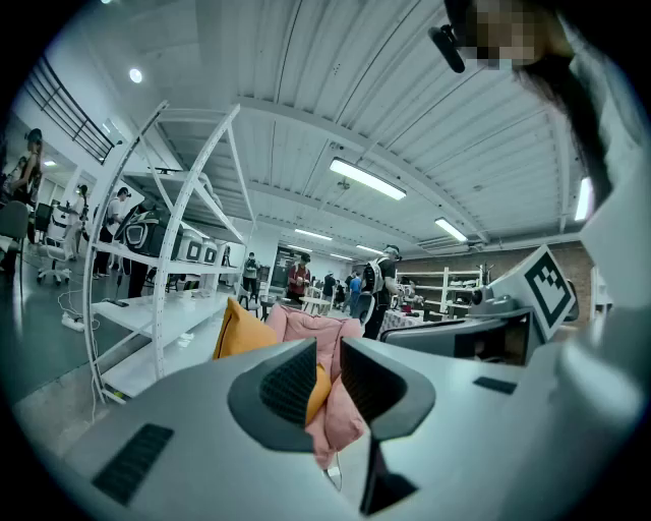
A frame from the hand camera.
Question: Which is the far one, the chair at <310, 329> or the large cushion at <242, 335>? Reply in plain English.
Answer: The chair, by depth.

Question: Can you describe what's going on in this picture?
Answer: A wide fisheye view looks past a dark two-jawed gripper into a big, busy indoor space with a ribbed ceiling. Something pink and padded sits just ahead with a yellow-orange cushion, and a white shelving rack stands to the left. Several people are standing around the room among tables, shelves and chairs.

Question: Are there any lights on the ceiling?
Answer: Yes, several bright lights are on up there.

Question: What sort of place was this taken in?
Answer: A large indoor workshop or lab

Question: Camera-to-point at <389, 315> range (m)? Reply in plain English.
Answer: Depth: 2.11 m.

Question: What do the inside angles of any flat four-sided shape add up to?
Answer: They add up to 360 degrees.

